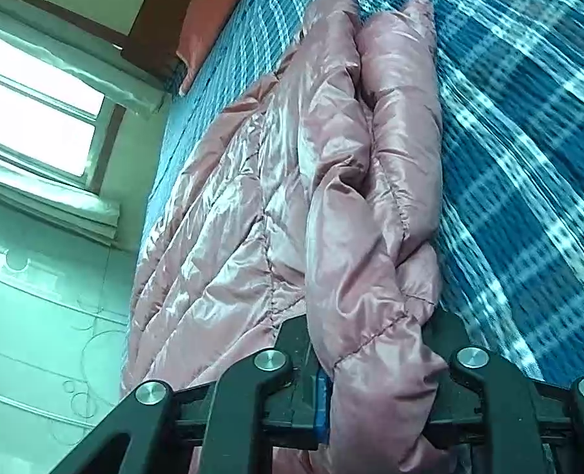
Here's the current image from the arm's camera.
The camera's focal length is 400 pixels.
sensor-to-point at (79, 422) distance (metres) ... 1.7
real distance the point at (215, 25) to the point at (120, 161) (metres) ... 1.2
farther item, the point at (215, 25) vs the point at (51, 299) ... point at (51, 299)
